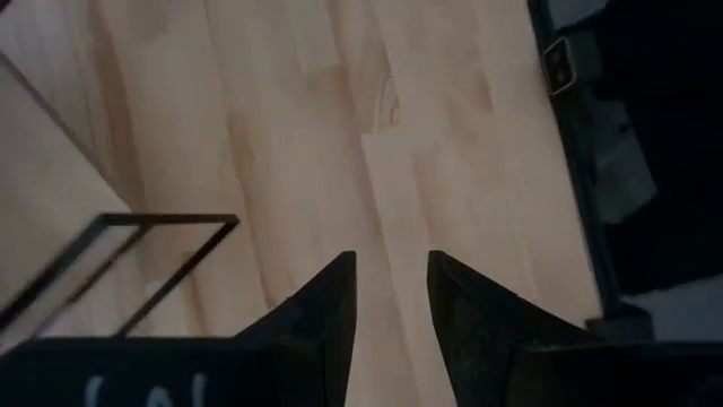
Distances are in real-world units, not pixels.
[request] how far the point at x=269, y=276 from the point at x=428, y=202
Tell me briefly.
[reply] Straight line: 185 millimetres.
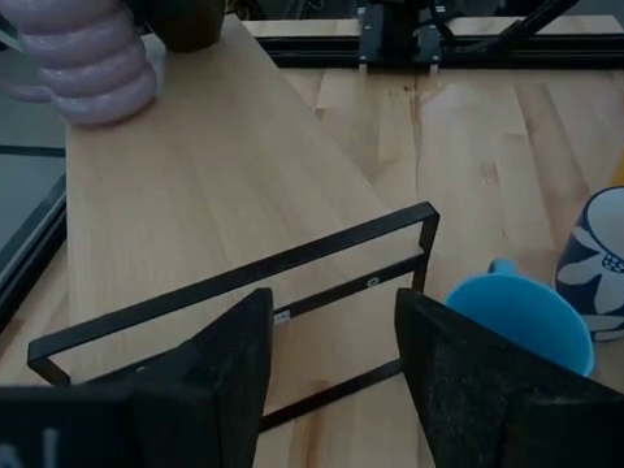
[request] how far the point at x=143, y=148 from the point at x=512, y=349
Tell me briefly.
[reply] Straight line: 311 millimetres.
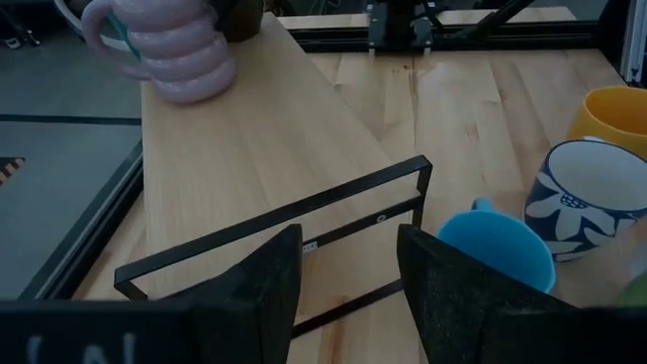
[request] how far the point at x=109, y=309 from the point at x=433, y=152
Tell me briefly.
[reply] Straight line: 471 millimetres.
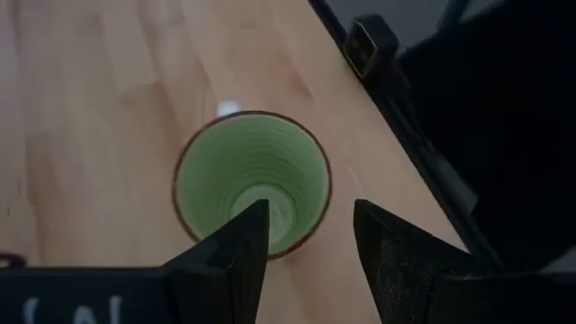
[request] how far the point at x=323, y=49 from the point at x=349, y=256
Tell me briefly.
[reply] Straight line: 230 millimetres.
